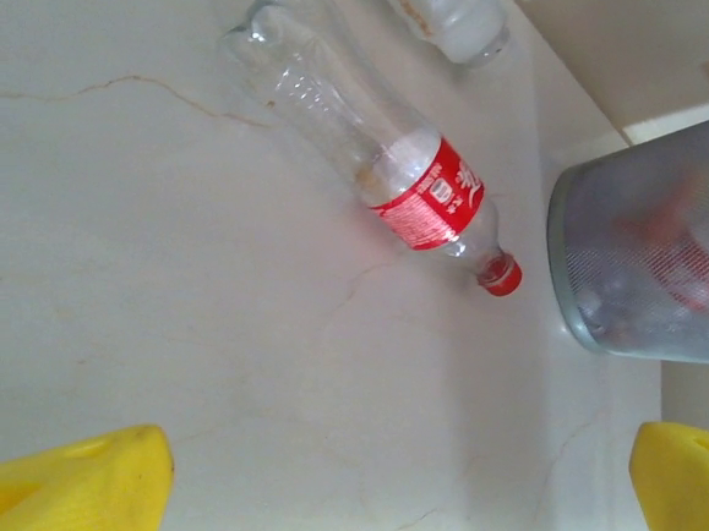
**Question:** Do I correct left or right to get aligned with the red cap?
**Answer:** Right

**Question:** For the hand to aim right at the bottle @ (x=298, y=55), up or down according to its camera?
**Answer:** Up

**Question:** Left/right offset of the bottle @ (x=298, y=55) with respect to the end effector, in millimetres?
**Answer:** 47mm to the left

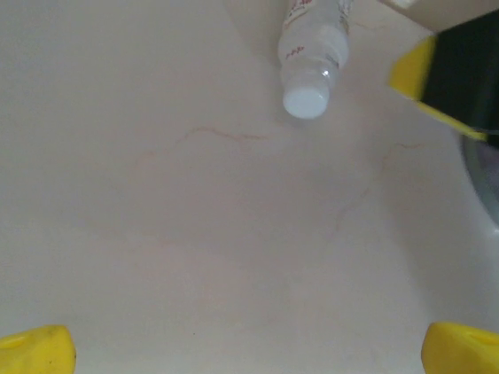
**Question:** Do I correct left or right to get aligned with the bottle?
**Answer:** Right

**Question:** For the hand to aim right at the bottle, up or down according to its camera?
**Answer:** Up

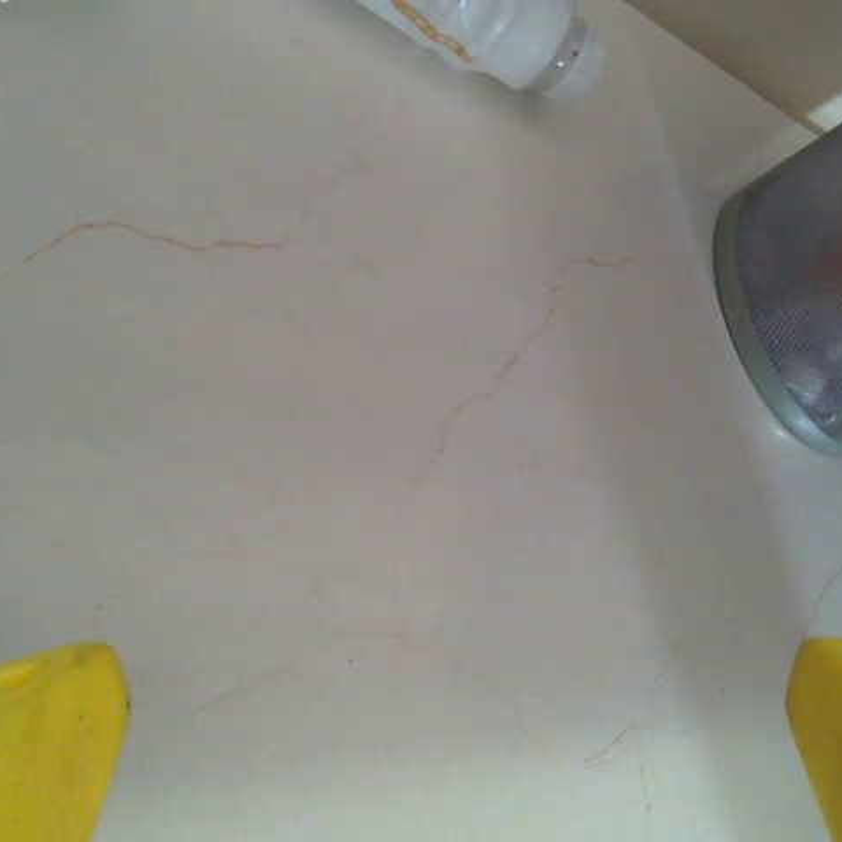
**Question:** Do I correct left or right to get aligned with the bottle?
**Answer:** Right

**Question:** For the hand to aim right at the bottle, up or down according to its camera?
**Answer:** Up

